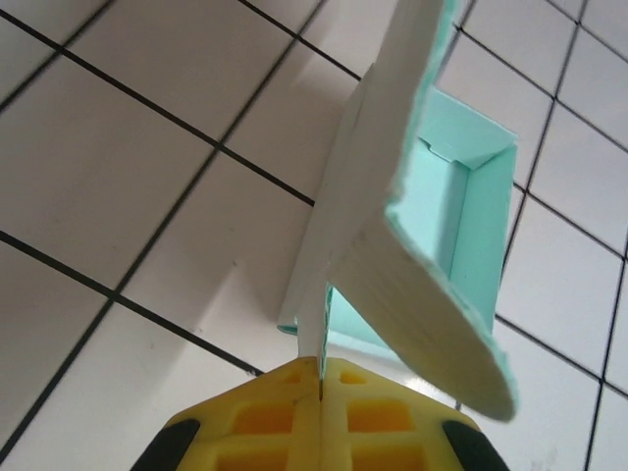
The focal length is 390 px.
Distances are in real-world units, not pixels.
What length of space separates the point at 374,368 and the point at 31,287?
0.181 meters

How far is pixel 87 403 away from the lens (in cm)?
17.8

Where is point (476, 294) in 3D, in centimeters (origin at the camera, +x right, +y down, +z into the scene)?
(9.6, 3.3, 22.5)

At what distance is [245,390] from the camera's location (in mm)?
75

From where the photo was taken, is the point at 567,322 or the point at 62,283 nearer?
the point at 62,283

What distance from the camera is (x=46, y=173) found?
19.7 cm

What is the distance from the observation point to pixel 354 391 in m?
0.073

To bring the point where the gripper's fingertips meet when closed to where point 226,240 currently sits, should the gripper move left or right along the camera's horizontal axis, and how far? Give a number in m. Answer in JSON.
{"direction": "left", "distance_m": 0.049}

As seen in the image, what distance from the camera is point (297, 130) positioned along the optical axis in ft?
0.803

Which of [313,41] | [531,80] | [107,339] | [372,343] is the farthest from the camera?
[531,80]

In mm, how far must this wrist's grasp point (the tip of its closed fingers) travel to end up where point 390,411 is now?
27

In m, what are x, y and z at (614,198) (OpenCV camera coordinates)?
(0.246, -0.032, 0.312)

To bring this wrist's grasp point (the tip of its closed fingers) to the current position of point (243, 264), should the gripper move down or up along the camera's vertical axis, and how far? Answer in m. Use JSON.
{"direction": "up", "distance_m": 0.019}

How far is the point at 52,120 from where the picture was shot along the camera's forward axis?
0.203 m

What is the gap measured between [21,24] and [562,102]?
1.272 feet

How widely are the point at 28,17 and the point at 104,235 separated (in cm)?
13.2

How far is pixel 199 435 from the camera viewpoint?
6.0 cm

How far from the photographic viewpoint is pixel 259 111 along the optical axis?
0.240 metres

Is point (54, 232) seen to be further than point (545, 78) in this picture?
No

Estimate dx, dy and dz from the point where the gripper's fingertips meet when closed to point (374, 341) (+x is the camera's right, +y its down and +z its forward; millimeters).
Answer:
(34, 25, 125)

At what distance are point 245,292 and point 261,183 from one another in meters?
0.064

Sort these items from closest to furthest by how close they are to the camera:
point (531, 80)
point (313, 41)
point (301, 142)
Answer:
point (301, 142), point (313, 41), point (531, 80)

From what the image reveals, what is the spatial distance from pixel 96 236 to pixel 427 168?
203 millimetres

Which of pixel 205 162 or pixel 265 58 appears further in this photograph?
pixel 265 58

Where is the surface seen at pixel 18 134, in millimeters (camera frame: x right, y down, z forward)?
(-151, -53, 197)

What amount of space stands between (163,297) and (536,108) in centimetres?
31.4

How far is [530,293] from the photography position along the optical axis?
265 mm
